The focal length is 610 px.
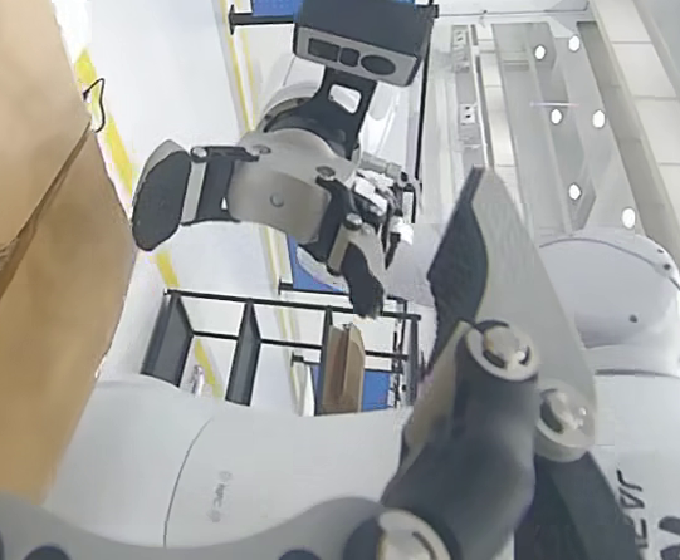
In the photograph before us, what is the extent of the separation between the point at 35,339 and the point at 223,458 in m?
0.258

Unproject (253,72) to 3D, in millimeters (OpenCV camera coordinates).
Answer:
(-518, -1317, 3746)

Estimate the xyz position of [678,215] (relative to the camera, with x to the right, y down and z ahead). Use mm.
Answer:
(2559, -527, 5310)

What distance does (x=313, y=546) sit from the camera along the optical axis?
0.211 feet

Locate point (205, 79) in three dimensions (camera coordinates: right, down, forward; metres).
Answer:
(-0.707, -1.087, 3.169)

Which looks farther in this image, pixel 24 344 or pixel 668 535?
pixel 668 535

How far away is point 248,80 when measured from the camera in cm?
376.5

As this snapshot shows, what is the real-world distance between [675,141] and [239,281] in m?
3.960

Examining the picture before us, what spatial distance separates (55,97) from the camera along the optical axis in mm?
307

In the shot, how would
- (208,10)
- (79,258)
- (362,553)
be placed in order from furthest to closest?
(208,10) → (79,258) → (362,553)

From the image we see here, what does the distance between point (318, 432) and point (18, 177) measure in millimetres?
353

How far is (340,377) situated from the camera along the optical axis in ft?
8.120

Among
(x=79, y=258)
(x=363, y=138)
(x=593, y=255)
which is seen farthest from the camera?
(x=593, y=255)

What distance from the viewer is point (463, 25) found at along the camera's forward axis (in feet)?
19.229

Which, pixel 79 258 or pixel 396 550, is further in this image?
pixel 79 258

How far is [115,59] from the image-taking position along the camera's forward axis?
2128mm

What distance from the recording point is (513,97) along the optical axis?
20.325 ft

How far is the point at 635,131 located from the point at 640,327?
19.069 feet

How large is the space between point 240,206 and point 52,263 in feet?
0.370

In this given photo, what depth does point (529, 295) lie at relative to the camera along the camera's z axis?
10.7cm

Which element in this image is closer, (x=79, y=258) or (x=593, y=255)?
(x=79, y=258)

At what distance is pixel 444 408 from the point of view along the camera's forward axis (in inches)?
3.40

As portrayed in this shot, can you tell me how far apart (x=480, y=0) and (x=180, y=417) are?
20.101 feet
